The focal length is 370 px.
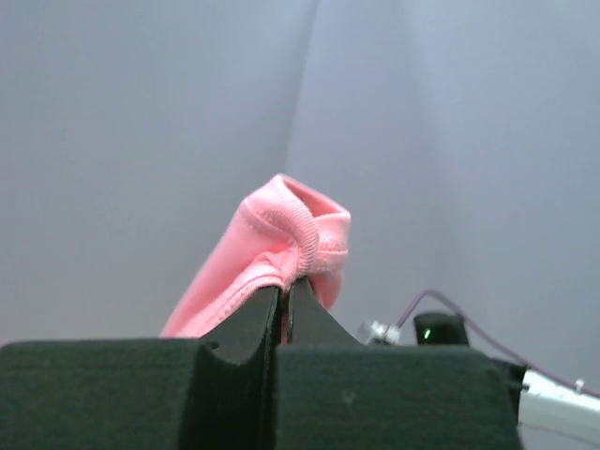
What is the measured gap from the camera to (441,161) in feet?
2.561

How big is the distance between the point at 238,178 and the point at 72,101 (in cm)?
39.0

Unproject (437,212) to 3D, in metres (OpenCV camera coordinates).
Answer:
(0.297, -0.040, 0.808)

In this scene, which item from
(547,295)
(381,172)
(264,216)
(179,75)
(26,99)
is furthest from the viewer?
(381,172)

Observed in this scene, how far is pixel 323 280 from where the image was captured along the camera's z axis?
0.135 m

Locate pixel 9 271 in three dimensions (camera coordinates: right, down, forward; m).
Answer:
(-0.440, 0.062, 0.545)

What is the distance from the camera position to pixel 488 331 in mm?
803

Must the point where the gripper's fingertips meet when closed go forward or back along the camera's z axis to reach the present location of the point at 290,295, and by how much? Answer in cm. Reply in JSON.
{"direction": "back", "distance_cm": 3.9}

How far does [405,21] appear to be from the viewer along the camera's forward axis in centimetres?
76.3

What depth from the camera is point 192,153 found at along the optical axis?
0.732 meters

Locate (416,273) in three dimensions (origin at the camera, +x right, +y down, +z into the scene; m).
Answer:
(0.269, 0.101, 0.864)

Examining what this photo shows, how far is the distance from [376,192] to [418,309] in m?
0.299

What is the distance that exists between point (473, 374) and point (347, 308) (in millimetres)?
987

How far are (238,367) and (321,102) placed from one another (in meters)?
0.920

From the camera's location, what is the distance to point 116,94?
22.71 inches

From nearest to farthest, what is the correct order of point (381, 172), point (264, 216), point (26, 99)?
1. point (264, 216)
2. point (26, 99)
3. point (381, 172)

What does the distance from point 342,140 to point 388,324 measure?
47.8cm

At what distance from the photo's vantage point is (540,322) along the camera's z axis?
742mm

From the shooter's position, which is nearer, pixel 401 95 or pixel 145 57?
pixel 145 57

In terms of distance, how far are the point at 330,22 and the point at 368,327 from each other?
27.49 inches

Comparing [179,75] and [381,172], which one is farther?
[381,172]

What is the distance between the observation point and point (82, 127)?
555mm

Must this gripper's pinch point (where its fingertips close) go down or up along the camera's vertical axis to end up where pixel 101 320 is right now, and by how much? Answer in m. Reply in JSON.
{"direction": "down", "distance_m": 0.159}

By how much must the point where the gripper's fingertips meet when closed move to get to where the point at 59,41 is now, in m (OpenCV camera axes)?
(-0.326, -0.274, 0.346)

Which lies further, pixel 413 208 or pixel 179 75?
pixel 413 208

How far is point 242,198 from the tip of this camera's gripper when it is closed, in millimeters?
775

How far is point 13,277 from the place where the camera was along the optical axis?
1.814ft
